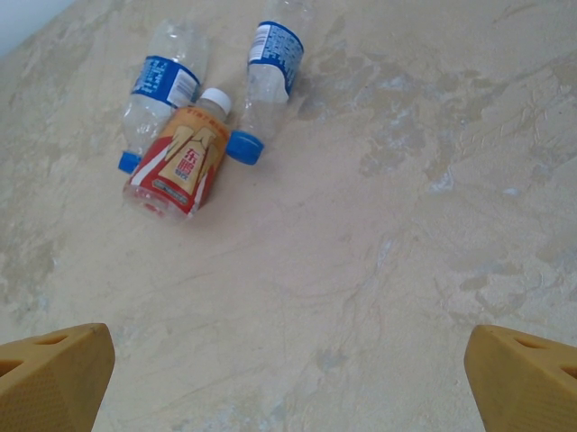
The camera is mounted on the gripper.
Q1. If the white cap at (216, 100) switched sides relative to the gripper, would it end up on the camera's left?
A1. No

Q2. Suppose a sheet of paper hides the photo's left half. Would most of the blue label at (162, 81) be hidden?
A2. Yes

